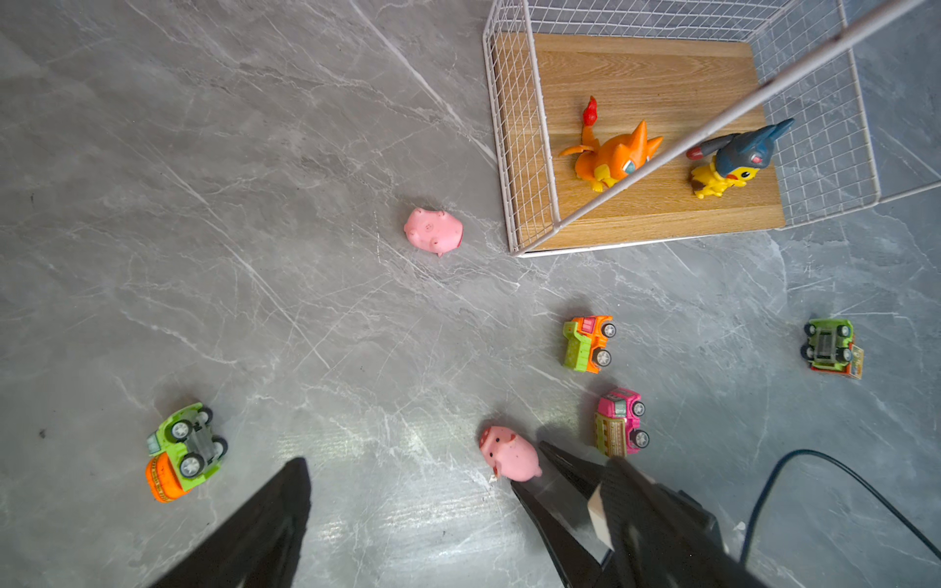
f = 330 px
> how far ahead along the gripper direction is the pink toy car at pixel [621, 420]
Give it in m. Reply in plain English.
About 0.133 meters, forward only.
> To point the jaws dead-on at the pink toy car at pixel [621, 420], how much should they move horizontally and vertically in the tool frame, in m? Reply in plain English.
Shift 0.136 meters to the right and 0.123 meters down.
